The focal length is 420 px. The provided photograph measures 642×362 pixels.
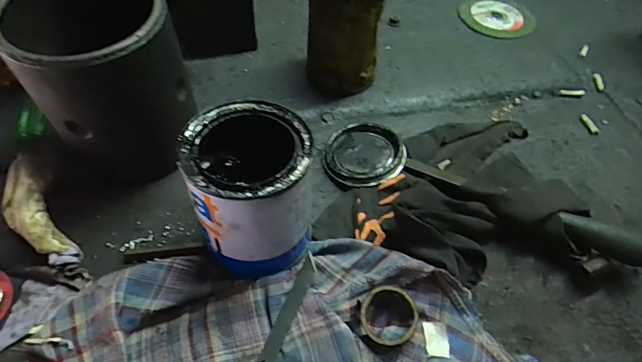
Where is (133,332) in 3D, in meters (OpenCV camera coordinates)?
(-0.131, 0.107, 0.297)

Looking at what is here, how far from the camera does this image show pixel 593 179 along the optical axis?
0.388m

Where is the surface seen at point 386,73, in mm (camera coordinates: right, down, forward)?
(75, -122, 472)

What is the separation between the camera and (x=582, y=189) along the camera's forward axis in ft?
1.253

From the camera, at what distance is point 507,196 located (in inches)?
13.07

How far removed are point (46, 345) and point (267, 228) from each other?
0.169 meters

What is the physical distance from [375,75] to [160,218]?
26.9 cm

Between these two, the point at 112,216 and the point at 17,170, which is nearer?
the point at 17,170

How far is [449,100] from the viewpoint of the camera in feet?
1.489

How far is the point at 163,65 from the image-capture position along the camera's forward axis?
0.311m

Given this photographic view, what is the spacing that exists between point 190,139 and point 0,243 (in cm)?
17.9

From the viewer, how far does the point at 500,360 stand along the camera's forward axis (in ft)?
0.888

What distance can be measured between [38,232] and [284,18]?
360 mm

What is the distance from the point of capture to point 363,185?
1.197 ft

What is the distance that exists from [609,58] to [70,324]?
0.626m

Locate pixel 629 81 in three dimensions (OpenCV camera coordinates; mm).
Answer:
(366, -118, 481)

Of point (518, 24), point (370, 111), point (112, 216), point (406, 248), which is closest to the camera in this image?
point (406, 248)

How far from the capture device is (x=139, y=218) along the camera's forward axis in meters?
0.355

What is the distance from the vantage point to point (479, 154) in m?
0.401

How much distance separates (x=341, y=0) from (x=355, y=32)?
0.036 meters

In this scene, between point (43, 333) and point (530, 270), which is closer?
point (43, 333)

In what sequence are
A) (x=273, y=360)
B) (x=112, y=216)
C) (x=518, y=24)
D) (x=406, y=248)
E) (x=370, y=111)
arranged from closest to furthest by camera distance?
(x=273, y=360), (x=406, y=248), (x=112, y=216), (x=370, y=111), (x=518, y=24)
